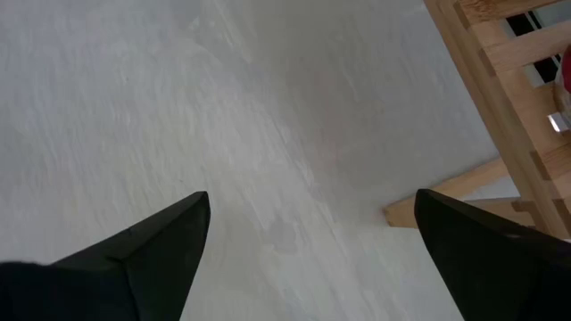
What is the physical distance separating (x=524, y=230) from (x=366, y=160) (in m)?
0.233

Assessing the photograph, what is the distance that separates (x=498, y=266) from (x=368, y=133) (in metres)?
0.250

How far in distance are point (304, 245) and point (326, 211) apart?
0.039 metres

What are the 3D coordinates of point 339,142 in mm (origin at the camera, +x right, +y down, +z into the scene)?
(56, -20, 301)

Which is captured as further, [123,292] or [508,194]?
[508,194]

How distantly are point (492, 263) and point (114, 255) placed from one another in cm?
8.8

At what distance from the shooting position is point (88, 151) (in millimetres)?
257

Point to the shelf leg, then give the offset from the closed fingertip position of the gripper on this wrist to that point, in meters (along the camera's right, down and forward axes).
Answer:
(471, 180), offset (0.192, 0.002, 0.204)

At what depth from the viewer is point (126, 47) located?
0.282 meters

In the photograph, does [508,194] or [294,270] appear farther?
[508,194]

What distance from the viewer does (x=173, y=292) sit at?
82 mm

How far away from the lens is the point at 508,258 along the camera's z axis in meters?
0.065

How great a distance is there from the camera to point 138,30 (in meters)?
0.288

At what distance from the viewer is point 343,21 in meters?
0.332

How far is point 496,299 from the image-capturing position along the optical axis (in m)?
0.069

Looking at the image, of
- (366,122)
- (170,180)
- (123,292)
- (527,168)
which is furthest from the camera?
(366,122)

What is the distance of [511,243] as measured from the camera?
6.4cm

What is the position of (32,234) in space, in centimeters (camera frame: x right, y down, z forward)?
(-21.0, 6.1, 23.7)
